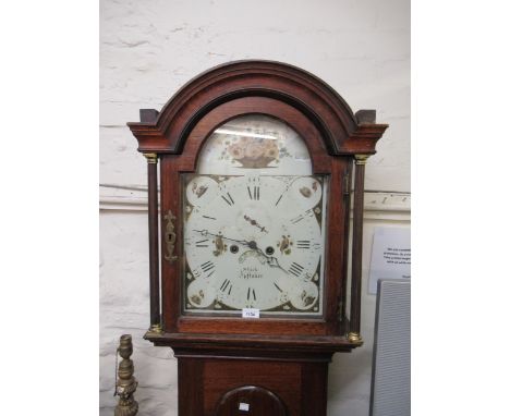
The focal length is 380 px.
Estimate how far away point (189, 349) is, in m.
0.84
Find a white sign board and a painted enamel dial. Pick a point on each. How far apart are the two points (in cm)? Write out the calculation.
White sign board: at (389, 255), depth ≈ 109.1 cm
Painted enamel dial: at (255, 224), depth ≈ 82.1 cm
Offset in the image plane ≈ 39.8 cm
Depth offset = 109.1 - 82.1 = 27.0 cm
Total distance = √(offset in the image plane² + depth offset²) = √(39.8² + 27.0²) = 48.1 cm
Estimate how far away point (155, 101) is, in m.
1.10
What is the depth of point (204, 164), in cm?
81.9
